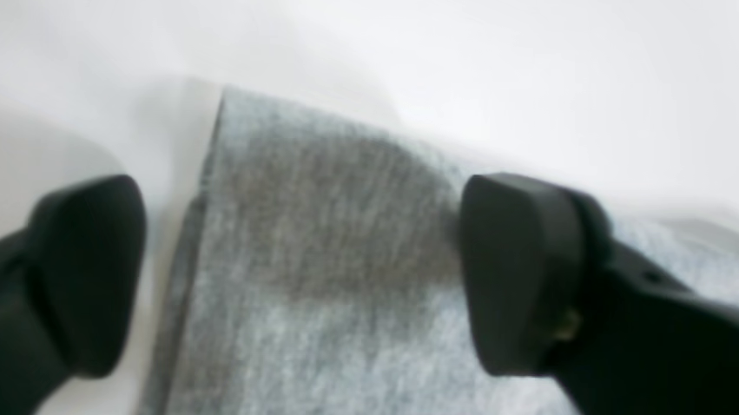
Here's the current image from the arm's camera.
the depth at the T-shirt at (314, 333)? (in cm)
Seen from the camera, the T-shirt at (314, 333) lies at a depth of 12.9 centimeters.

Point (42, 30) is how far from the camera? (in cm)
The z-distance from the camera to point (42, 30) is 12.4 centimeters.

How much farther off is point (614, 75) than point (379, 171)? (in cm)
The camera's distance to point (614, 75) is greater than its distance to point (379, 171) by 3.8 centimeters.

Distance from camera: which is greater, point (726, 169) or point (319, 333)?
Seen from the camera, of point (726, 169) and point (319, 333) the further one is point (726, 169).

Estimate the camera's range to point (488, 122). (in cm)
From where the picture was taken, point (488, 122) is about 15.8 centimeters away.

